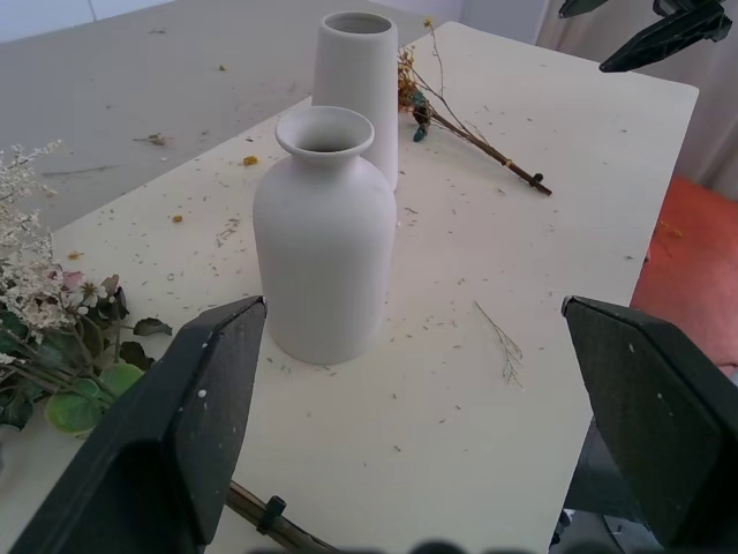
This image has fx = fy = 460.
Determine whether the point at [122, 330] is located at a distance greater than 20in from the camera. (yes/no)
no
Would you say the point at [203, 278] sits under 23in away from the camera? (yes/no)
yes
At what distance from the camera does the point at [238, 443] appear?
3.3in
From this vantage point, how far off is the point at [284, 180]?
8.4in
